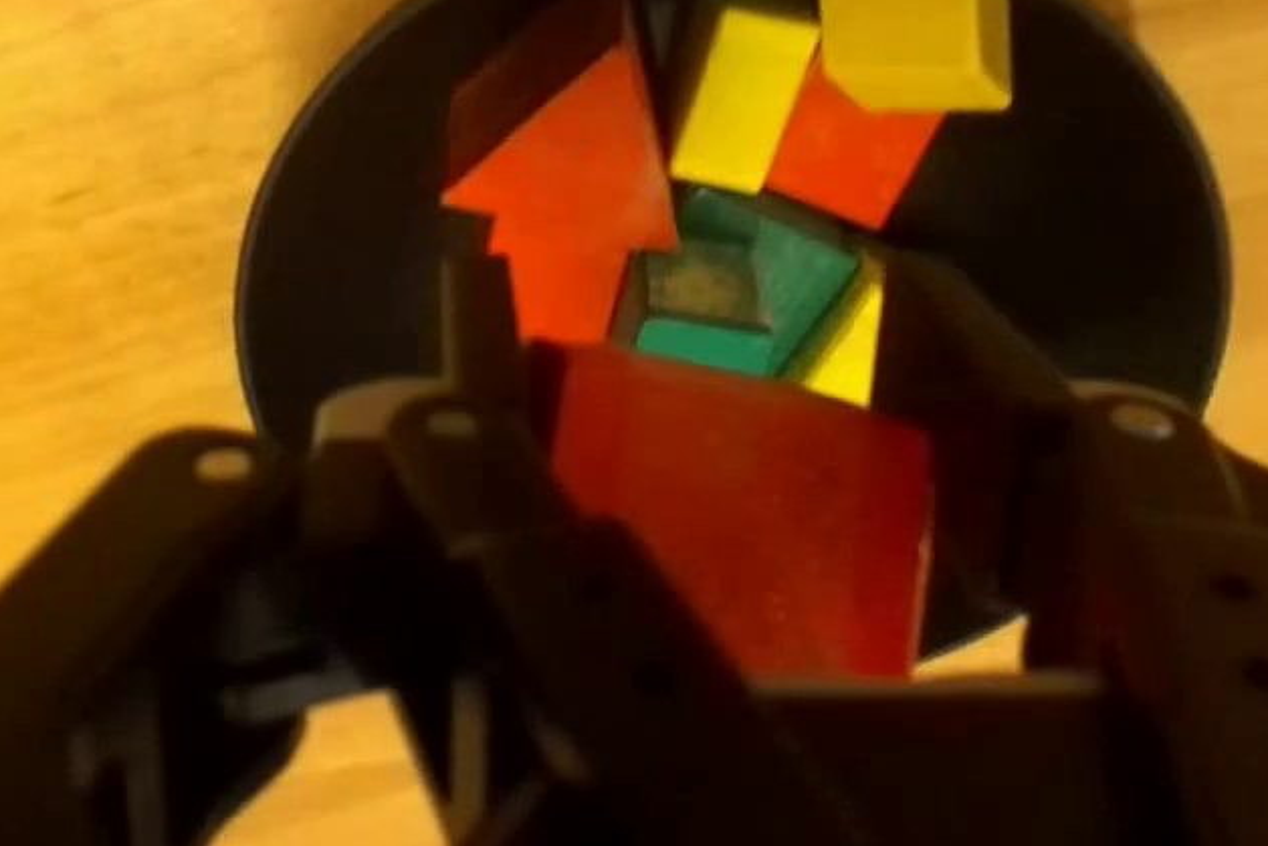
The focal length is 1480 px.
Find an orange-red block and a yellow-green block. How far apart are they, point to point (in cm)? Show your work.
Orange-red block: at (768, 485), depth ≈ 15.0 cm
Yellow-green block: at (750, 25), depth ≈ 26.0 cm
Offset across the image ≈ 6.5 cm
Depth offset = 26.0 - 15.0 = 11.0 cm
Distance = sqrt(offset across the image^2 + depth offset^2) = sqrt(6.5^2 + 11.0^2) = 12.8 cm
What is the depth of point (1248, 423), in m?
0.339
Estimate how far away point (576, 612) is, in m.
0.093
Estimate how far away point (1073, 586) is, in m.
0.127
